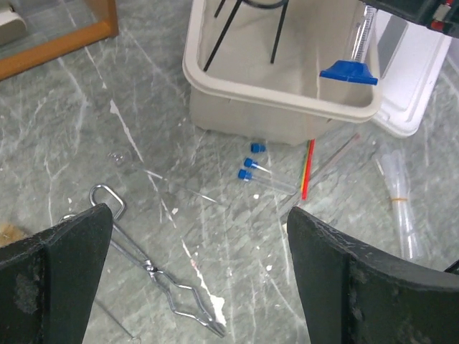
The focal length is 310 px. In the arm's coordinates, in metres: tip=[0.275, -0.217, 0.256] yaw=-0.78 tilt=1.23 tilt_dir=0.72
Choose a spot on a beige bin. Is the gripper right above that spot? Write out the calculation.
Beige bin: at (259, 99)
Spot straight below the gripper: (166, 253)
Offset right in the image: about 0.074 m
Offset up in the image: about 0.137 m
Image right, in the arm's axes = (cos(yaw), sin(yaw)) = (cos(-0.78), sin(-0.78)) = (0.711, -0.703)
Image up, in the arm's axes = (-sin(yaw), cos(yaw)) = (0.703, 0.711)
Move = offset right * image right + offset up * image up = 0.074 * (0.711, -0.703) + 0.137 * (0.703, 0.711) = (0.149, 0.045) m
Goal = tip + move = (0.275, -0.217) + (0.149, 0.045) = (0.424, -0.172) m
Distance to move = sqrt(0.149^2 + 0.045^2) = 0.156 m
Lined up (within 0.02 m)? 0.156 >= 0.02, so no
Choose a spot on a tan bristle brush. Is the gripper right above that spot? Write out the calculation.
Tan bristle brush: at (8, 234)
Spot straight below the gripper: (166, 253)
Offset right in the image: about -0.173 m
Offset up in the image: about 0.012 m
Image right, in the arm's axes = (cos(yaw), sin(yaw)) = (cos(-0.78), sin(-0.78)) = (0.711, -0.703)
Image up, in the arm's axes = (-sin(yaw), cos(yaw)) = (0.703, 0.711)
Move = offset right * image right + offset up * image up = -0.173 * (0.711, -0.703) + 0.012 * (0.703, 0.711) = (-0.115, 0.130) m
Goal = tip + move = (0.275, -0.217) + (-0.115, 0.130) = (0.160, -0.087) m
Distance to move = sqrt((-0.115)^2 + 0.130^2) = 0.174 m
Lined up (within 0.02 m)? 0.174 >= 0.02, so no
